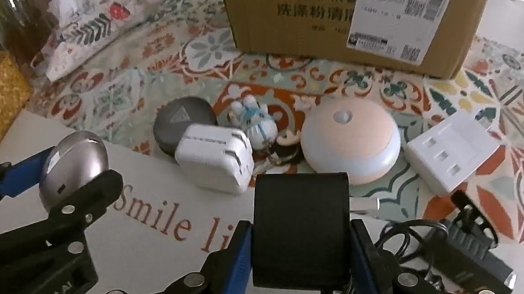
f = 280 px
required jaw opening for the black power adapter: 4 cm
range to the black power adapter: 11 cm
